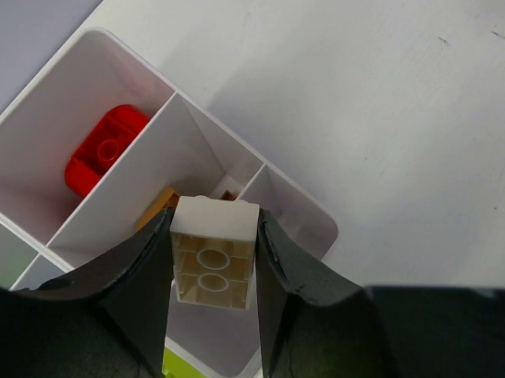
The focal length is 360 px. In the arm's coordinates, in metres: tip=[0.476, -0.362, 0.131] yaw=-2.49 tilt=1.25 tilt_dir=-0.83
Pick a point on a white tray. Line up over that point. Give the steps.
White tray: at (12, 227)
Where the gripper would land: (215, 217)
Gap right in the picture ≈ -0.091 m
Gap up in the picture ≈ -0.004 m
Picture right, in the arm's axes = (cos(yaw), sin(yaw)) = (cos(-2.49), sin(-2.49)) = (-0.795, -0.606)
Picture up, in the arm's axes = (-sin(yaw), cos(yaw)) = (0.606, -0.795)
Move = gap right × picture right + gap up × picture up = -0.091 × (-0.795, -0.606) + (-0.004) × (0.606, -0.795) = (0.070, 0.058) m
New position = tip + move = (0.476, -0.362) + (0.070, 0.058) = (0.546, -0.304) m
Length of the move = √(0.070² + 0.058²) = 0.091 m
Lined up to begin with (within 0.02 m)? 0.091 ≥ 0.02, so no
